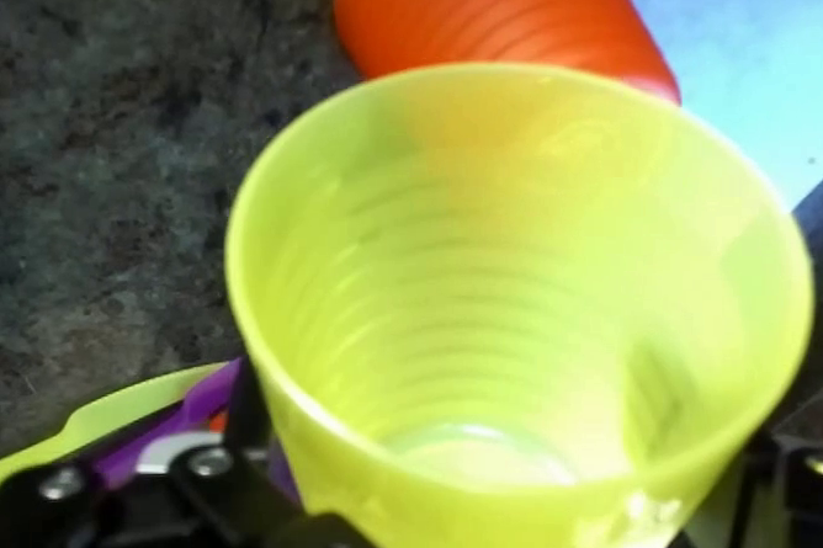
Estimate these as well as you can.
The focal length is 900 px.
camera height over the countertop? about 23.4 cm
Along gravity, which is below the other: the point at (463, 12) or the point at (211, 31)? the point at (211, 31)
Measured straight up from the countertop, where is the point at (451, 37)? about 5.4 cm
